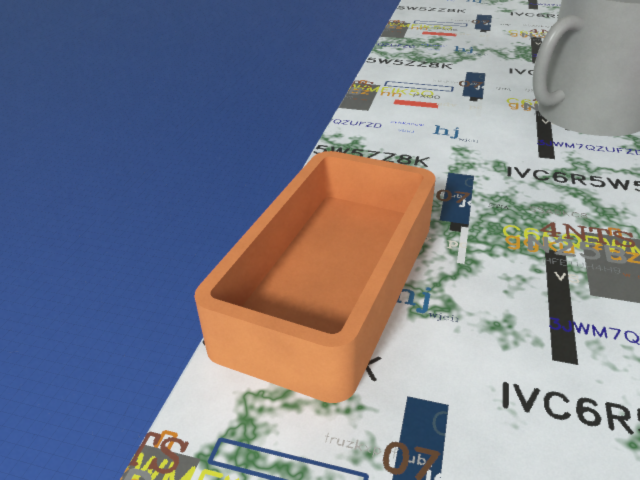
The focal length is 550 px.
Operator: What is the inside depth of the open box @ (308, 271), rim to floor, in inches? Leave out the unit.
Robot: 1.2
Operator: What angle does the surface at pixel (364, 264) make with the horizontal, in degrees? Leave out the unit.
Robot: 0
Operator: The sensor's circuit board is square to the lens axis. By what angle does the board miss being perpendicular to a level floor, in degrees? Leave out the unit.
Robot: 38
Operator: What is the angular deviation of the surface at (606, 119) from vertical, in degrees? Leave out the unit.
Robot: 1
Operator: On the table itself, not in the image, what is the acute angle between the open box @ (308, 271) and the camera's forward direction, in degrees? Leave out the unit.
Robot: 24
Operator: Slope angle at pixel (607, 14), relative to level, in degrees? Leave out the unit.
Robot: 90
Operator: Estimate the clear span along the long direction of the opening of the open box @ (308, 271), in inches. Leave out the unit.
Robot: 5.4
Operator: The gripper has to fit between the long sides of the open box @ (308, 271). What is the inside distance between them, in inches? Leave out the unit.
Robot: 2.5
